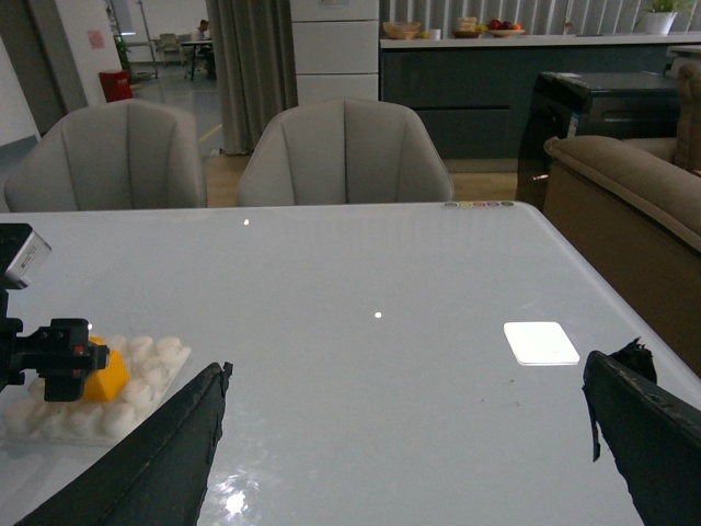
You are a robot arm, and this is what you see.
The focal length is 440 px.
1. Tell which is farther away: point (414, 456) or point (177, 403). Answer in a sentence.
Point (414, 456) lies farther out.
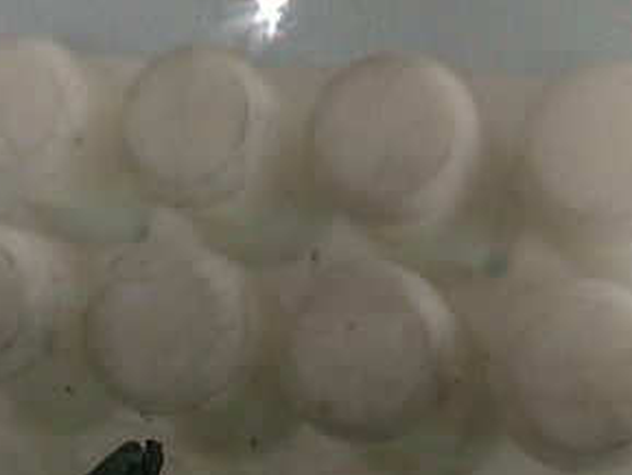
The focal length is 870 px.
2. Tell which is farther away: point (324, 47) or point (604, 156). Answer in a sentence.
Point (324, 47) lies farther out.
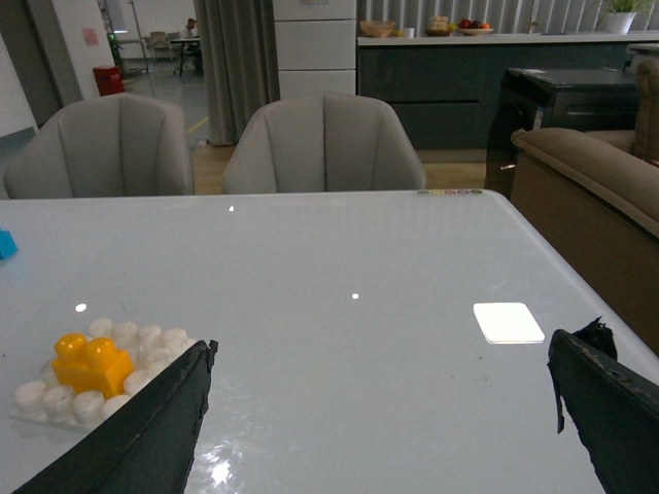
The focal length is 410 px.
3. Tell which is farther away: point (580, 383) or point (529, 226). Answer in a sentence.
Point (529, 226) lies farther out.
